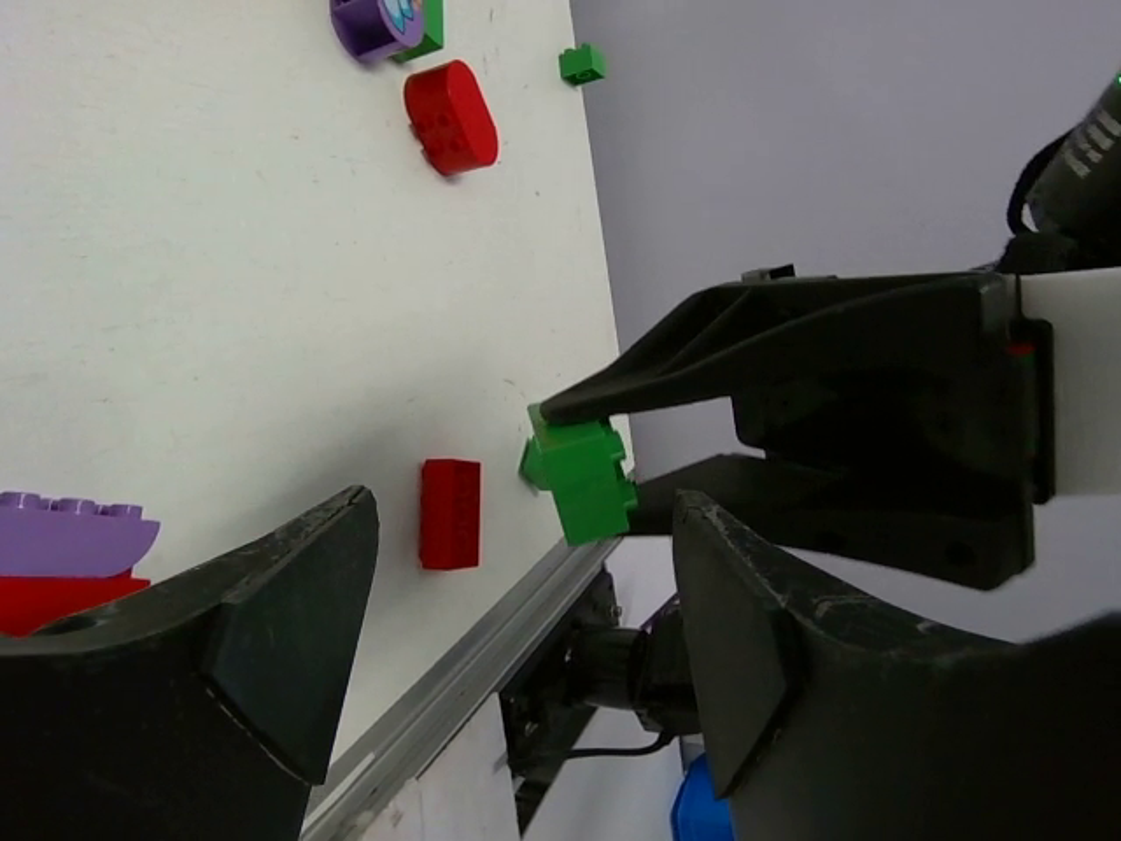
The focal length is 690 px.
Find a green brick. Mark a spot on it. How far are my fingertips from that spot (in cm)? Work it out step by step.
Where the fingertips would meet: pixel (522, 504), depth ≈ 14.9 cm
Green brick: pixel (582, 65), depth ≈ 60.6 cm
Ahead = object depth - fingertip depth = 60.6 - 14.9 = 45.7 cm
Right of the fingertips ≈ 3.6 cm
Down from the fingertips ≈ -33.7 cm
Straight-line distance = √(ahead² + right² + down²) = √(45.7² + 3.6² + (-33.7)²) = 56.9 cm
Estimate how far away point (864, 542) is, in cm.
19.3
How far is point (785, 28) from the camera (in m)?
0.624
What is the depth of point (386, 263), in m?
0.388
